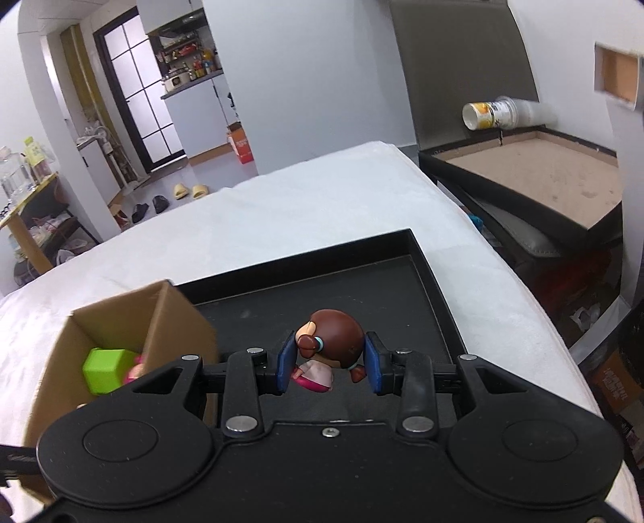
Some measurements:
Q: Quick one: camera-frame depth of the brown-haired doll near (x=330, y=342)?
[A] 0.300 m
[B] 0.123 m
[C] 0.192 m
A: [B] 0.123 m
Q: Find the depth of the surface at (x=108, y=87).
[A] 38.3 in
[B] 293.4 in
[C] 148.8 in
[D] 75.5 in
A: [D] 75.5 in
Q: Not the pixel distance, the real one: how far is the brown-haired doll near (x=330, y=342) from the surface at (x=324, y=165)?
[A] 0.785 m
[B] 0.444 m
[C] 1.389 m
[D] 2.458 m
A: [B] 0.444 m
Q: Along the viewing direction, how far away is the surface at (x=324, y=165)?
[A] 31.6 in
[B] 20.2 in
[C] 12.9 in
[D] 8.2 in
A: [B] 20.2 in
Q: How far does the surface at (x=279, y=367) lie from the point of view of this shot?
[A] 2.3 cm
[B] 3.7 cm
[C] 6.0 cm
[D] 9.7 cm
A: [D] 9.7 cm
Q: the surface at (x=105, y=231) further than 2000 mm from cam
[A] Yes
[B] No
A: [B] No
